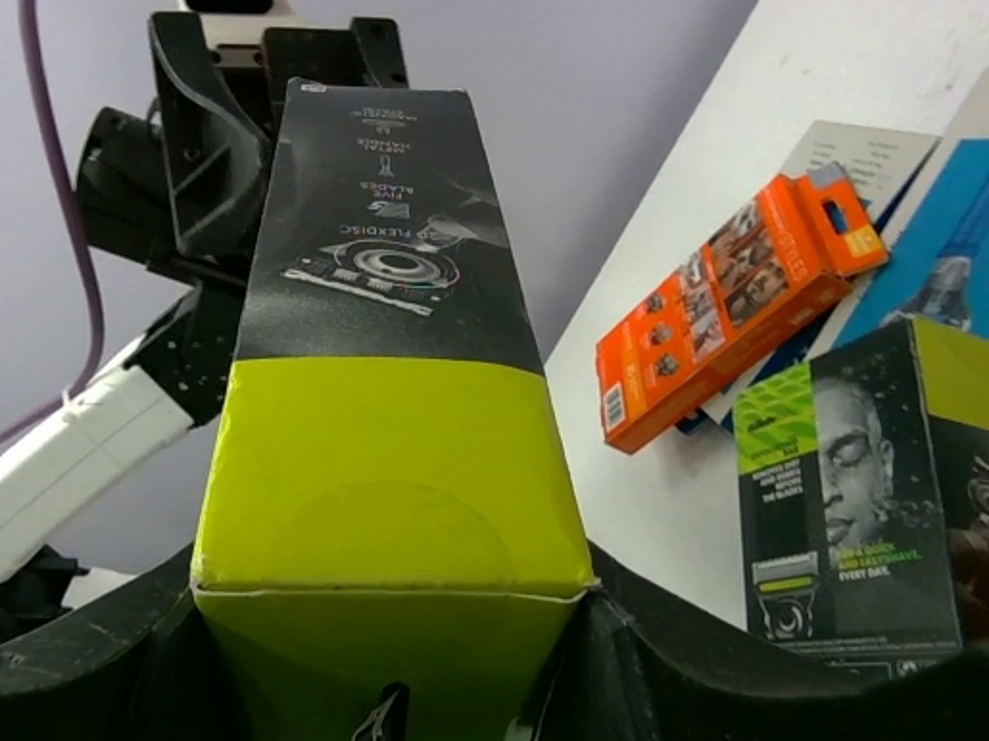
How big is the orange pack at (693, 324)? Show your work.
Actual size ~ 19.2 cm
Endpoints: (601, 395), (857, 200)
Size in pixels = sqrt((857 - 601)**2 + (395 - 200)**2) = 322 px
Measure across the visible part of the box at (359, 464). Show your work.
Actual size ~ 5.1 cm
Endpoints: (214, 464), (565, 464)
Size in pixels = 565 - 214 = 351 px
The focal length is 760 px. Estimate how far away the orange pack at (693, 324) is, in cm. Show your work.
Depth = focal length * actual size / size in pixels = 760 * 19.2 / 322 = 45.3 cm
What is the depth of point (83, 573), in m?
0.527
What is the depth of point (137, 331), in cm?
74.9
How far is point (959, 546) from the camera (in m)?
0.259
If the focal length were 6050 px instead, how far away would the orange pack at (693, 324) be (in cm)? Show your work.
Depth = focal length * actual size / size in pixels = 6050 * 19.2 / 322 = 360.7 cm
